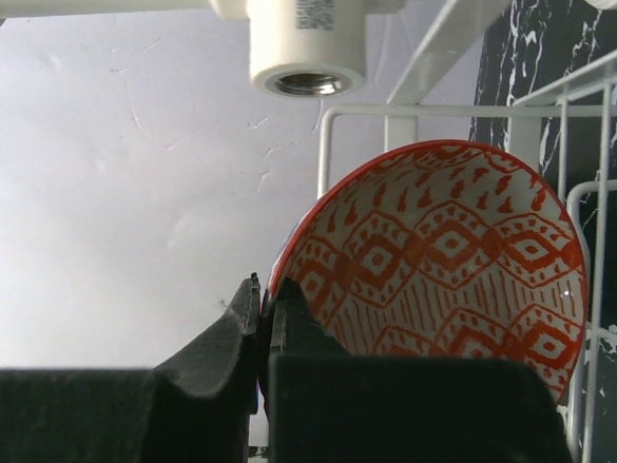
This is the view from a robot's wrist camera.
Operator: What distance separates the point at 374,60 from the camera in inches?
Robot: Looks like 17 inches.
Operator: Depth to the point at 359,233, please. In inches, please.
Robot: It's roughly 6 inches from the lens.
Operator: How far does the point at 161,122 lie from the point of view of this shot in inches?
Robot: The camera is 19 inches from the point at 161,122.
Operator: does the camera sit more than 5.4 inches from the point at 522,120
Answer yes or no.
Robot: Yes
